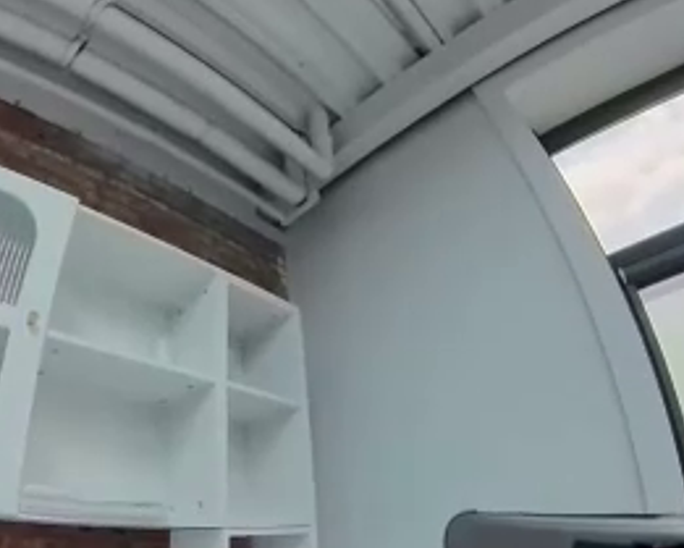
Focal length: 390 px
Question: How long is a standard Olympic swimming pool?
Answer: 50 metres

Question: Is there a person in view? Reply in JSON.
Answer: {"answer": "no"}

Question: Quick one: the surface at 402,153 or the shelf at 85,394, which is farther out from the camera?
Answer: The surface at 402,153

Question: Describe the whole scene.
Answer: The view looks up into the corner of a room, with a white cabinet with open compartments against a brick wall on the left. Pale pipes run along the ceiling, and a plain light wall leads to a dark-framed window on the right. The top of a dark object shows at the bottom edge.

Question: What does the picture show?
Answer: It shows a tilted view of a room corner with a white shelving cabinet, exposed ceiling pipes and a window.

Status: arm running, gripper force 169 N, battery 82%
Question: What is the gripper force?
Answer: 169 N

Question: If you measured straight from the surface at 402,153 to the shelf at 85,394 with a ruler, what would you get? Roughly is fine.
Answer: 152 cm

